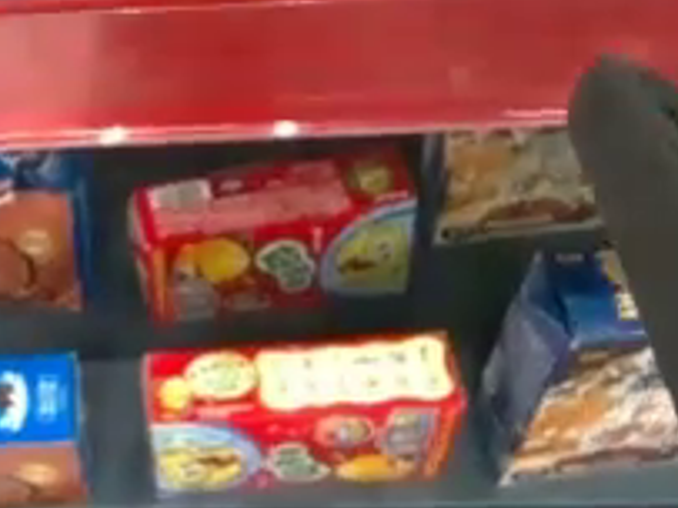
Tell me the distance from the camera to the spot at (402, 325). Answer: 613 mm
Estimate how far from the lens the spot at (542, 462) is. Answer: 567 mm
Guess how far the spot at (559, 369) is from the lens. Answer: 496 mm
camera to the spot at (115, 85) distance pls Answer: 249 mm
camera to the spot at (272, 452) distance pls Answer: 530 mm
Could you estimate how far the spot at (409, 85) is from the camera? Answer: 261 mm
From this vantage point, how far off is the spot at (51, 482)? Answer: 515 mm
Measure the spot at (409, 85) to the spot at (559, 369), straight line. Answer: 260 mm
